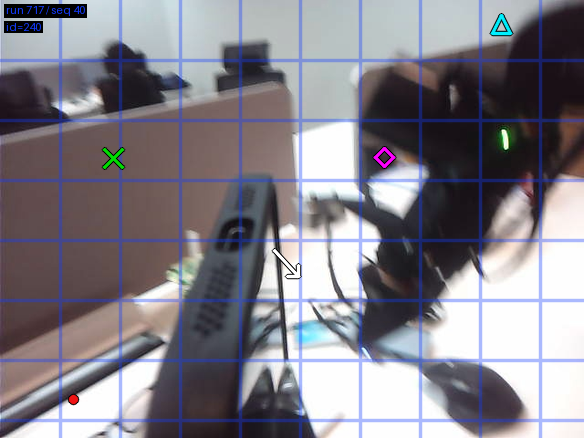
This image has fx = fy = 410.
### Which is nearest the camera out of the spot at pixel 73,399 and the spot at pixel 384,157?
That's the spot at pixel 73,399.

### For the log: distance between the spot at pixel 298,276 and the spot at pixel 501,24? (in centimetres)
Just about 196.0 cm.

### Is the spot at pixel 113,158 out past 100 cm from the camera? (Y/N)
N

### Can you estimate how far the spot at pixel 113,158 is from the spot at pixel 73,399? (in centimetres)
Best guess: 35.9 cm.

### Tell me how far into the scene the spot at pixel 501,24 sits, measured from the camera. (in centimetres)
That's 209.0 cm.

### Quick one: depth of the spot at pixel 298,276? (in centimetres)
Looks like 81.9 cm.

